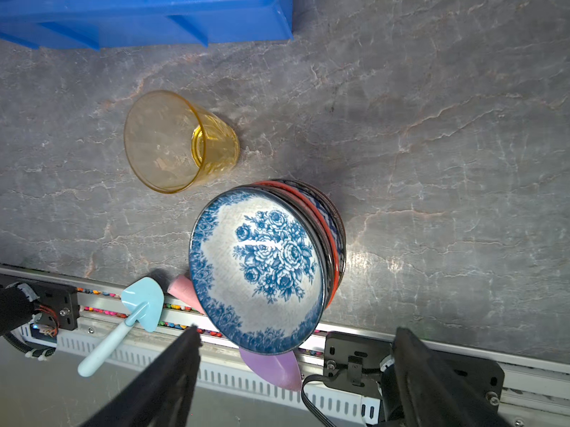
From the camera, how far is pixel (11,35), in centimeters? The camera is 28.2 centimeters from pixel (11,35).
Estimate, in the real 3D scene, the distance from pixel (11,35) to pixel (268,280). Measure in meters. The distance is about 0.389 meters.
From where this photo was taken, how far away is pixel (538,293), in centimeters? I'd estimate 24.0 centimeters.
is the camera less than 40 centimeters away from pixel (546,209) yes
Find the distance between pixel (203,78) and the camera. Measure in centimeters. I'd say 28.8 centimeters.
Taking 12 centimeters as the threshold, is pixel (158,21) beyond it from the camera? yes
